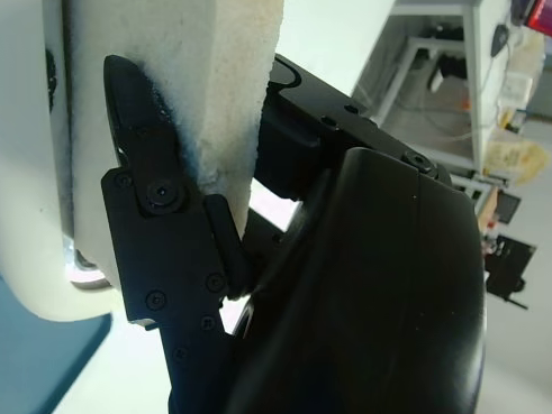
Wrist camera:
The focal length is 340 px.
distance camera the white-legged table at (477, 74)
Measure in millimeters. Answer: 1182 mm.
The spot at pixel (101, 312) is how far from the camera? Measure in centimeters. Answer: 16.1 cm.
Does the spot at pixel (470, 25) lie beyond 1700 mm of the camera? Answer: Nope.
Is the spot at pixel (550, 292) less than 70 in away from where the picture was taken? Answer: Nope.
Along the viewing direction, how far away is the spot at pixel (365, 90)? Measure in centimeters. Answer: 225.4 cm.
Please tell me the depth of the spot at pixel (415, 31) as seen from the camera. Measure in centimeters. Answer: 244.7 cm.
